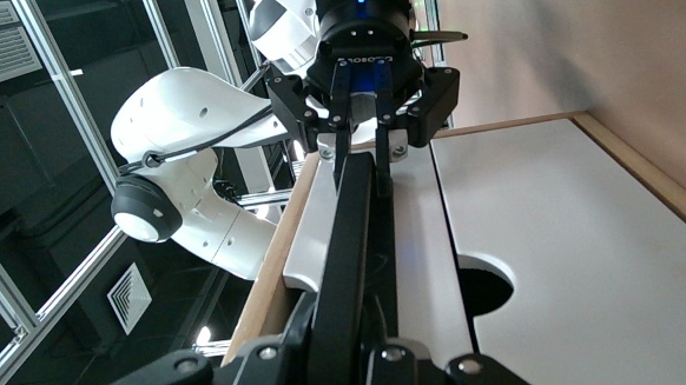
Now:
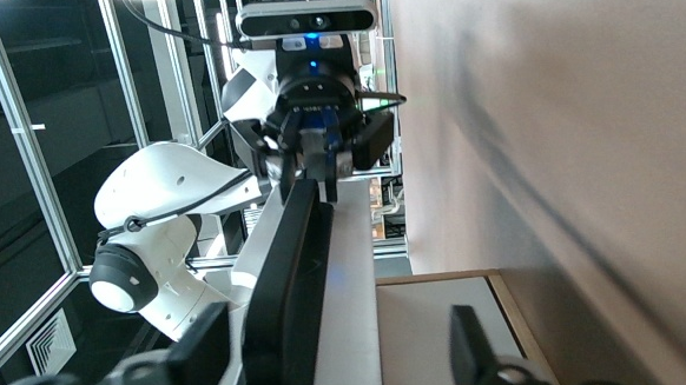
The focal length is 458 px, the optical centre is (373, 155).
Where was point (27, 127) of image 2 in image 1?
[66, 74]
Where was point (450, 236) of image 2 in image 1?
[512, 116]
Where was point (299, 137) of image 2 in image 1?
moved
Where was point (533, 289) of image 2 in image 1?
[650, 93]
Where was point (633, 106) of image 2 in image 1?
out of view
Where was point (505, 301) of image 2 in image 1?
[601, 136]
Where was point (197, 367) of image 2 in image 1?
on the gripper
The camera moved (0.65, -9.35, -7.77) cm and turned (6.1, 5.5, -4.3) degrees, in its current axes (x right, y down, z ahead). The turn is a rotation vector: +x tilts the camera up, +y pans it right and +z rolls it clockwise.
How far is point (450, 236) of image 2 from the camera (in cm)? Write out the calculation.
Match in image 1: (512, 116)
Lens distortion: small
Corrected for the turn = (512, 116) rotated by (-6.1, -5.5, 4.3) degrees = (466, 174)
Disparity in y = 174 − 236 = -62 px
Pixels from centre = 174 − 155 = 19 px
Depth = (focal length × move down − pixels from centre × move ahead) ÷ disparity = (458 × (-9.35) − 19 × (-7.77)) ÷ (-62) = (-4282.3 − (-147.63)) ÷ (-62) = -4134.67 ÷ (-62) = 66.7 cm
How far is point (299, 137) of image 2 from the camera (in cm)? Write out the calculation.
Match in image 1: it moved, so can't triangulate
Depth ≈ 34.6 cm
